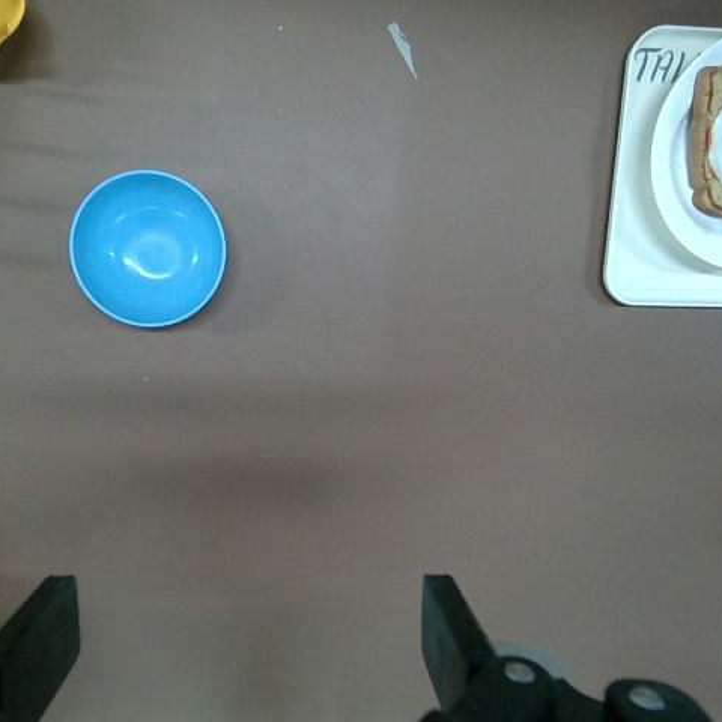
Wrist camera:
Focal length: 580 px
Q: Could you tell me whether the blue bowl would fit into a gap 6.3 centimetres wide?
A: No
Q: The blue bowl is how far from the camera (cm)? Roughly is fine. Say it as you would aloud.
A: Fifty-five centimetres
